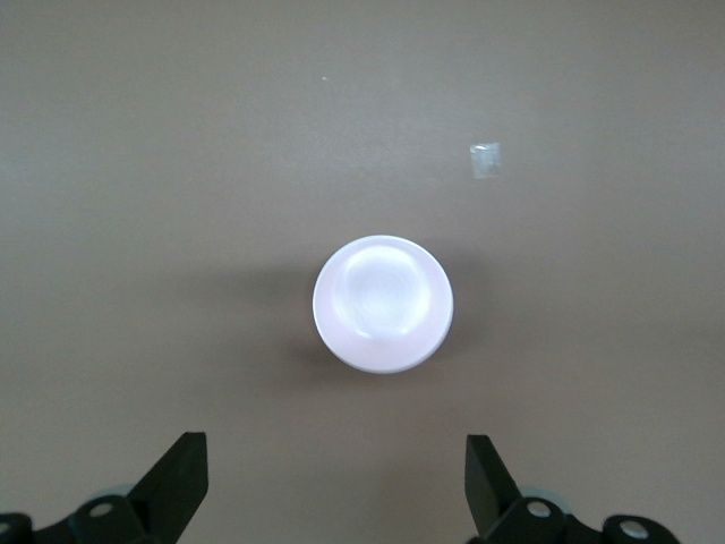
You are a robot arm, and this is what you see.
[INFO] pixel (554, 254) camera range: 42.0 cm
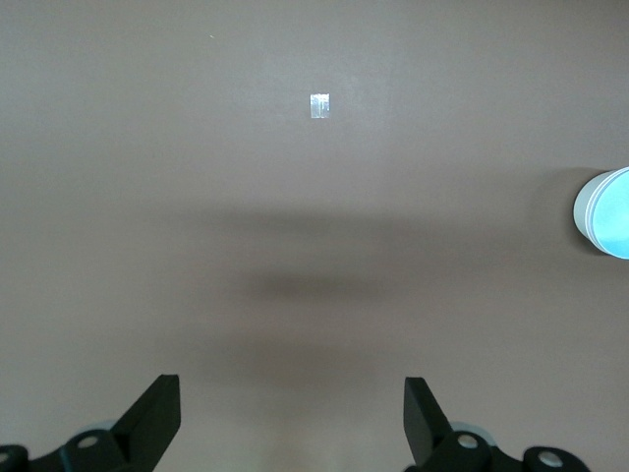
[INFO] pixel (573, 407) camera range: 60.5 cm
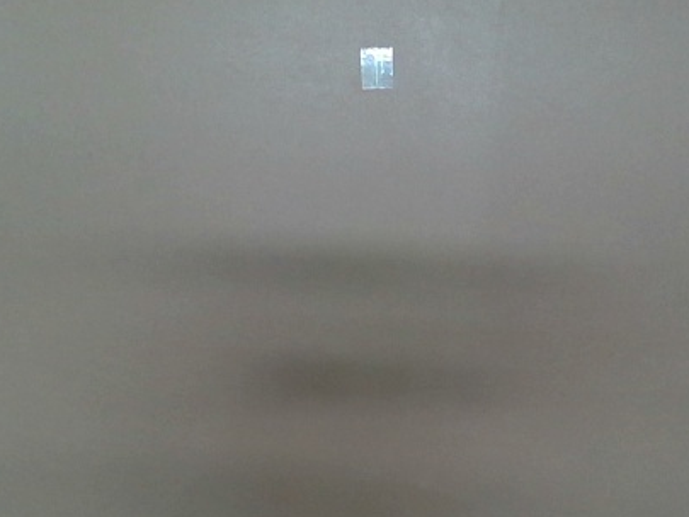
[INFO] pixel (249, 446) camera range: 57.7 cm
